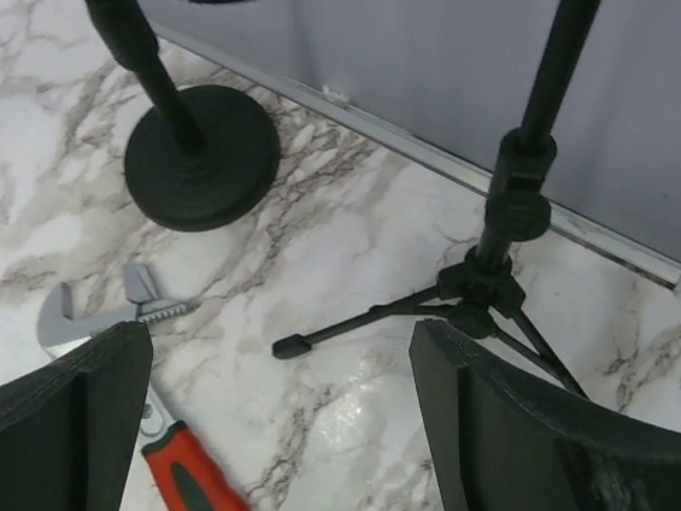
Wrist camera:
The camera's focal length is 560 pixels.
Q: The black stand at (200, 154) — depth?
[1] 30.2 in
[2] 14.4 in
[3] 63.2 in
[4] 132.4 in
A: 2
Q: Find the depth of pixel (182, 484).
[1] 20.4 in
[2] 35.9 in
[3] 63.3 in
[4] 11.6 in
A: 4
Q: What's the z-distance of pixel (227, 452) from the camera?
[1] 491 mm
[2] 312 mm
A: 2
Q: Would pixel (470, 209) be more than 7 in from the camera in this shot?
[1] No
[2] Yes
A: 2
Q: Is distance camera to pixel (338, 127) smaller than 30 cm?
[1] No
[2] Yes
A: 1
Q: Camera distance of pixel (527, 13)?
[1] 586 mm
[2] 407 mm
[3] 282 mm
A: 3
